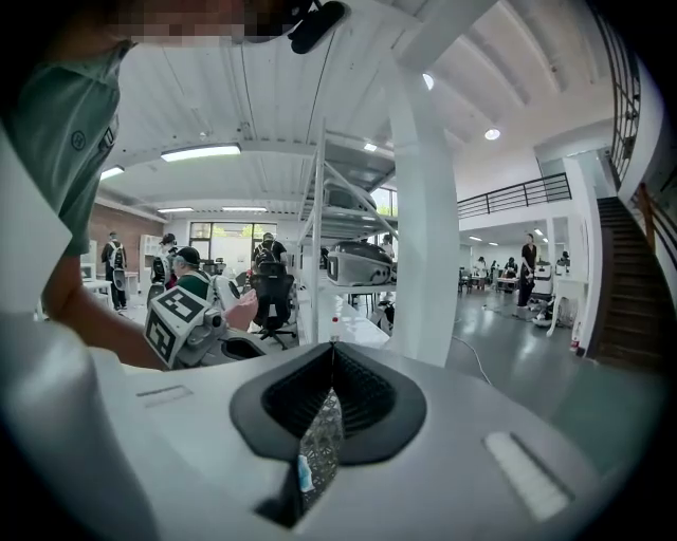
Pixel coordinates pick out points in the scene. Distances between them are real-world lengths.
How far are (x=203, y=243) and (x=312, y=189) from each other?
18.907 ft

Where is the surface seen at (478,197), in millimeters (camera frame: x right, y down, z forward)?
(5089, -2505, 4374)

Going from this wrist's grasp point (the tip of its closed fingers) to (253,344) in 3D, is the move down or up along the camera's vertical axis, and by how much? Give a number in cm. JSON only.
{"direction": "down", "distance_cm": 6.0}

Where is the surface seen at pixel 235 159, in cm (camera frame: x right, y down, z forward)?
(-178.2, -188.7, 221.0)

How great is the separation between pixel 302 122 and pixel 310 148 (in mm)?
463

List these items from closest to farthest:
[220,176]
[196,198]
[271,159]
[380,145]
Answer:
[380,145] → [271,159] → [220,176] → [196,198]

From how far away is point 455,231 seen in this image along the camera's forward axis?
70.0 cm

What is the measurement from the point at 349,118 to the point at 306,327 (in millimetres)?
2373

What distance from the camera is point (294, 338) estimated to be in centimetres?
231.3

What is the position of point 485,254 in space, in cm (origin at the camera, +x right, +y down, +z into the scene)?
(541.6, -45.6, 462.7)

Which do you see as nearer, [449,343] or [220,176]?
[449,343]

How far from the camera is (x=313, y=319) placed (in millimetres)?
780

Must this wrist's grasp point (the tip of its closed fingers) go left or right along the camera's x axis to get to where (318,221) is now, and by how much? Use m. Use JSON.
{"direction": "left", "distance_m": 0.081}

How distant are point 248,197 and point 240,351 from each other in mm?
4433

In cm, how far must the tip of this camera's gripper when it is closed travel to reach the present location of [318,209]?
73.2

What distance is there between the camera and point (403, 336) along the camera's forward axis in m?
0.765

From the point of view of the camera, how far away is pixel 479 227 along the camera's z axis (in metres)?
4.401

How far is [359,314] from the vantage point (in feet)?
5.371

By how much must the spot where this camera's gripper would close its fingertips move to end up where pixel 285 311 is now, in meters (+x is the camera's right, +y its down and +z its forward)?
(-0.672, 0.531, 1.884)

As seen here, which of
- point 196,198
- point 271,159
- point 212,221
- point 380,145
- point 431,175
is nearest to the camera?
point 431,175

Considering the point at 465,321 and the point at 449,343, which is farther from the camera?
the point at 465,321

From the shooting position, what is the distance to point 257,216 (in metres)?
5.044

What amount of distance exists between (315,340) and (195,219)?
659.4 cm

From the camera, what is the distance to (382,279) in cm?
95.3

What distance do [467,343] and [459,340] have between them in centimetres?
10.5

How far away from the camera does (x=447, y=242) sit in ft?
2.249

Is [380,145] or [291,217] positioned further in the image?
[291,217]
